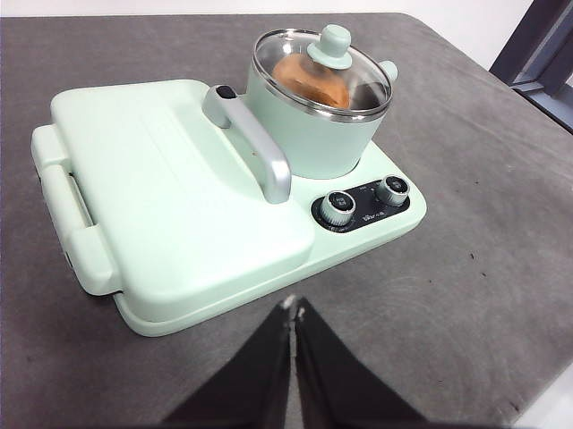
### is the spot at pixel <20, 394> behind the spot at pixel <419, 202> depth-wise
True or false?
False.

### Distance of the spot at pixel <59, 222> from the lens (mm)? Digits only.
323

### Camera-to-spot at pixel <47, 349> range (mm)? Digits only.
320

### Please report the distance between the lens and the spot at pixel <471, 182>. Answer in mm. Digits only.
630

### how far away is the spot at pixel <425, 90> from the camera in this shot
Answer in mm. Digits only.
796

